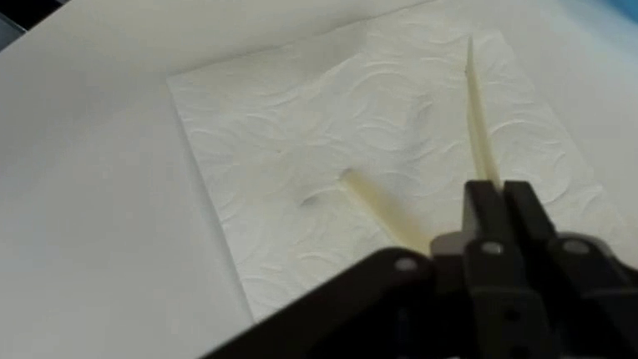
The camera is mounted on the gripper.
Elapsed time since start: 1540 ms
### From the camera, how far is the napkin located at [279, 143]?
roughly 30.3cm

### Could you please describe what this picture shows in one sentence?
A black gripper reaches over a white embossed napkin on a pale surface, with two pale yellowish stick-like objects near its jaws.

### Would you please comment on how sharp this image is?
The image is rather soft and somewhat blurry.

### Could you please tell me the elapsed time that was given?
1540 ms

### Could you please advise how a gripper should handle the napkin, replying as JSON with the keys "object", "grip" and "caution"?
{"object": "napkin", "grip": "pinch gently at an edge or corner", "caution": "move slowly to avoid tearing it or disturbing anything resting on it"}

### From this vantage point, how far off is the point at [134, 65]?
roughly 32.4cm

